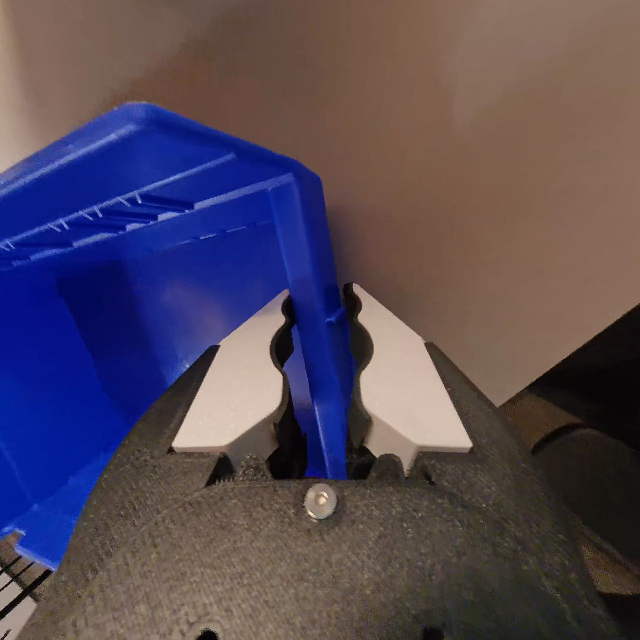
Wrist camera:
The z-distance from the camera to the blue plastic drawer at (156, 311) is 8.5 inches.
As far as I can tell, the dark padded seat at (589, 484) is 9.3 inches from the camera.
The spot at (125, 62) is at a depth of 6.6 inches.
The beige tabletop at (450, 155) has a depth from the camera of 4.9 inches.
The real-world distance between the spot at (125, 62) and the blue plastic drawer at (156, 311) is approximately 6.4 inches.
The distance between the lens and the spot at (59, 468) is 9.5 inches.
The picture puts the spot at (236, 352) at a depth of 3.6 inches.
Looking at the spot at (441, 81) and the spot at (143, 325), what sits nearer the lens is the spot at (441, 81).
